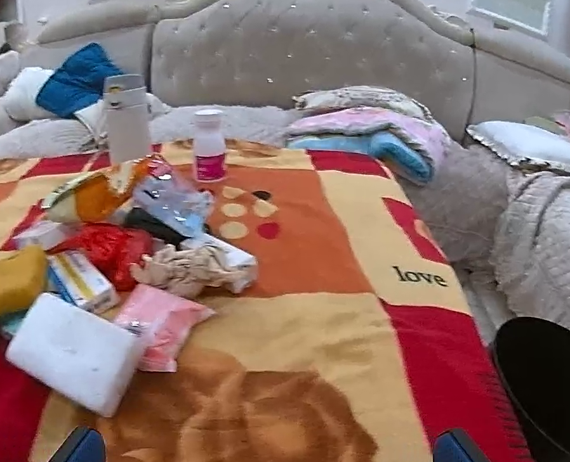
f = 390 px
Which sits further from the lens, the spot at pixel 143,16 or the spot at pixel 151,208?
It would be the spot at pixel 143,16.
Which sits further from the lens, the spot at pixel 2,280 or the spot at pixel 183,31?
It would be the spot at pixel 183,31.
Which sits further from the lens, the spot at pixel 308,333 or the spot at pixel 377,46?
It would be the spot at pixel 377,46.
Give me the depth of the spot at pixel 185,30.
Its depth is about 1.62m.
